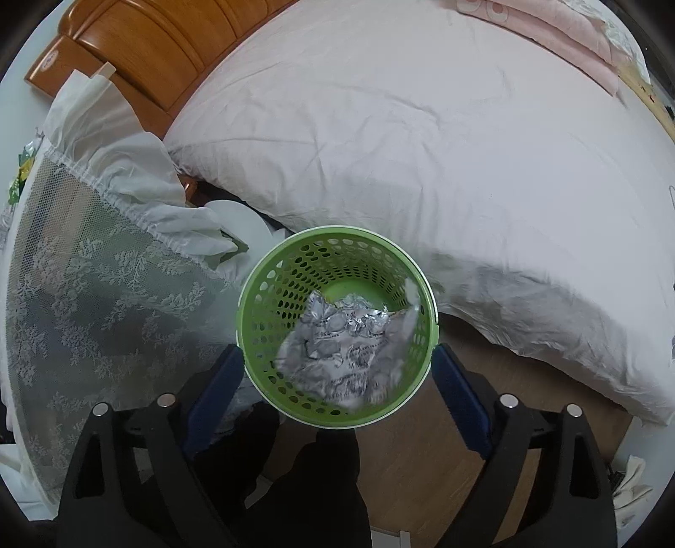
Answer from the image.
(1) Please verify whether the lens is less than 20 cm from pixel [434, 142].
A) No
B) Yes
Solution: A
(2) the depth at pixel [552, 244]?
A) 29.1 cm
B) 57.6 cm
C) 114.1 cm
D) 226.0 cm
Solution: A
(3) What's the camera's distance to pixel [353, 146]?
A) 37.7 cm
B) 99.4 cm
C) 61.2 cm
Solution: A
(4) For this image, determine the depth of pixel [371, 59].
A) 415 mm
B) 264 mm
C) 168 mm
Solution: A
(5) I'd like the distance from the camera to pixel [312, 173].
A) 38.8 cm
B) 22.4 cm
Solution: A
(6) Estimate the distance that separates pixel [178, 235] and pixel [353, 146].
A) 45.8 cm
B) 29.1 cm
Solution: B
